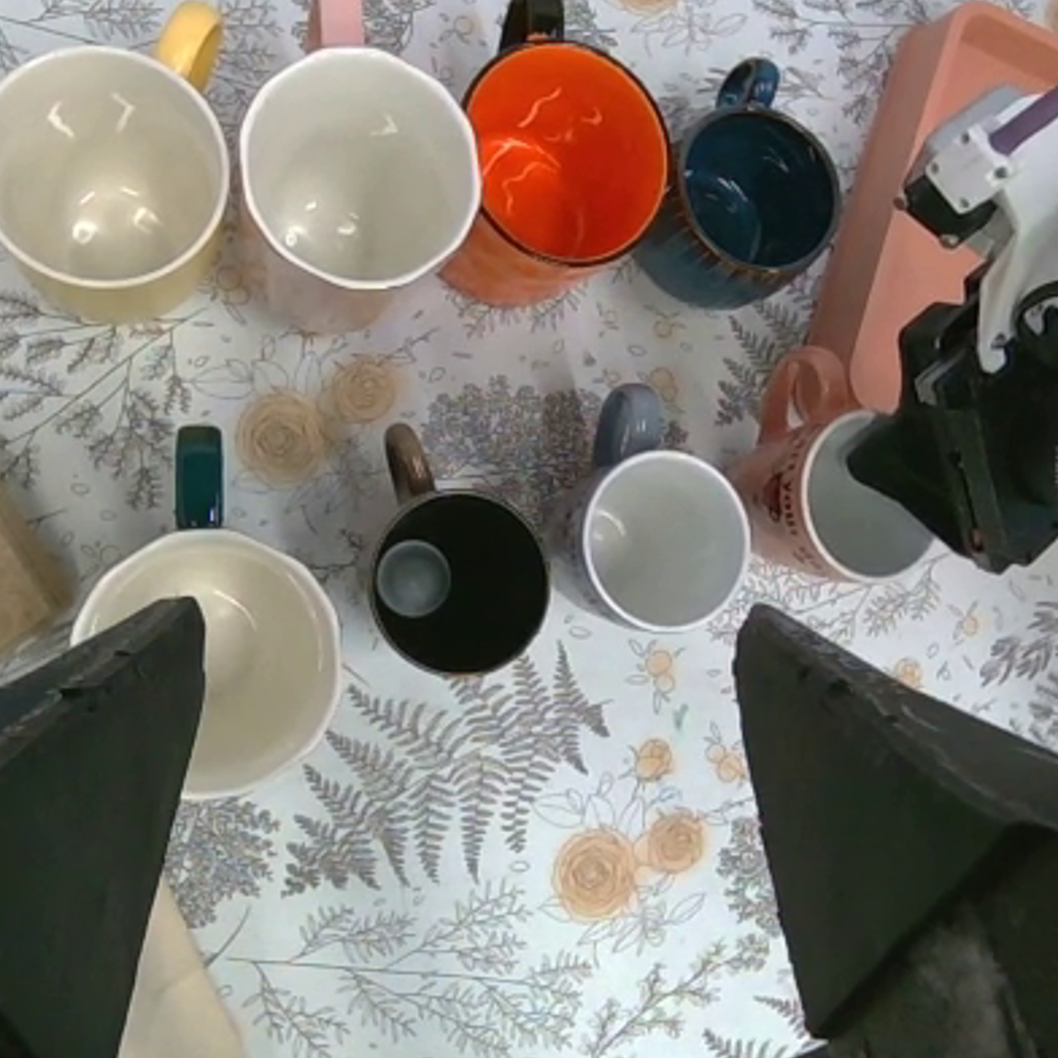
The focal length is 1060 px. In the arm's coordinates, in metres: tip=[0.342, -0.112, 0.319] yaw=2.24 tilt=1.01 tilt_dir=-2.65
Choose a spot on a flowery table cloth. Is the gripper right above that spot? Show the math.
Flowery table cloth: pixel (500, 910)
Where the gripper would land: (304, 615)
Offset right in the image ~ 0.100 m
Offset up in the image ~ -0.128 m
Image right, in the arm's axes = (cos(yaw), sin(yaw)) = (cos(2.24), sin(2.24)) = (-0.620, 0.784)
Image up, in the arm's axes = (-sin(yaw), cos(yaw)) = (-0.784, -0.620)
Move = offset right * image right + offset up * image up = 0.100 * (-0.620, 0.784) + (-0.128) * (-0.784, -0.620) = (0.038, 0.158) m
Goal = tip + move = (0.342, -0.112) + (0.038, 0.158) = (0.380, 0.046) m
Length of the move = sqrt(0.038**2 + 0.158**2) = 0.163 m
Lined up (within 0.02 m)? 0.163 >= 0.02, so no
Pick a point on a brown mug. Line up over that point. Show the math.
Brown mug: pixel (824, 524)
Where the gripper would land: (304, 615)
Offset right in the image ~ 0.218 m
Offset up in the image ~ 0.039 m
Image right, in the arm's axes = (cos(yaw), sin(yaw)) = (cos(2.24), sin(2.24)) = (-0.620, 0.784)
Image up, in the arm's axes = (-sin(yaw), cos(yaw)) = (-0.784, -0.620)
Move = offset right * image right + offset up * image up = 0.218 * (-0.620, 0.784) + 0.039 * (-0.784, -0.620) = (-0.166, 0.147) m
Goal = tip + move = (0.342, -0.112) + (-0.166, 0.147) = (0.176, 0.035) m
Length of the move = sqrt((-0.166)**2 + 0.147**2) = 0.222 m
Lined up before moving (within 0.02 m)? 0.222 >= 0.02, so no
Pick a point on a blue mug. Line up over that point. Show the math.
Blue mug: pixel (746, 222)
Where the gripper would land: (304, 615)
Offset right in the image ~ 0.217 m
Offset up in the image ~ 0.188 m
Image right, in the arm's axes = (cos(yaw), sin(yaw)) = (cos(2.24), sin(2.24)) = (-0.620, 0.784)
Image up, in the arm's axes = (-sin(yaw), cos(yaw)) = (-0.784, -0.620)
Move = offset right * image right + offset up * image up = 0.217 * (-0.620, 0.784) + 0.188 * (-0.784, -0.620) = (-0.282, 0.054) m
Goal = tip + move = (0.342, -0.112) + (-0.282, 0.054) = (0.060, -0.058) m
Length of the move = sqrt((-0.282)**2 + 0.054**2) = 0.287 m
Lined up before moving (within 0.02 m)? 0.287 >= 0.02, so no
